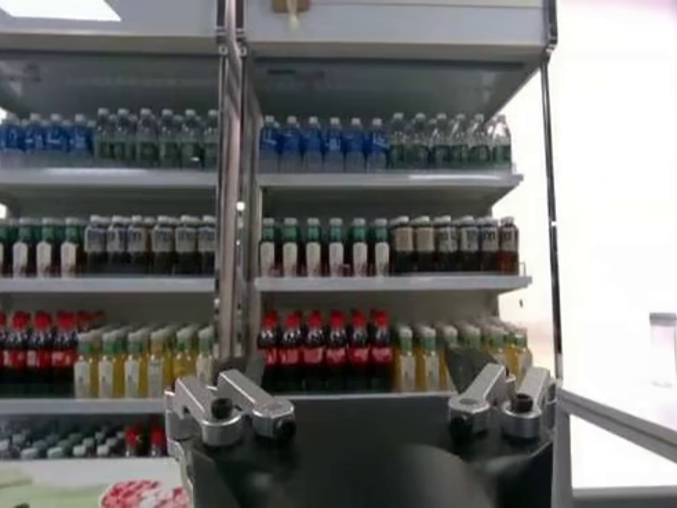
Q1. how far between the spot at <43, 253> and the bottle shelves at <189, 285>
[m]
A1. ~0.47 meters

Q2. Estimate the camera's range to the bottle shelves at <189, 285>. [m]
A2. ~1.40 meters

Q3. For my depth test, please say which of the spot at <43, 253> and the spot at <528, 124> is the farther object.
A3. the spot at <528, 124>

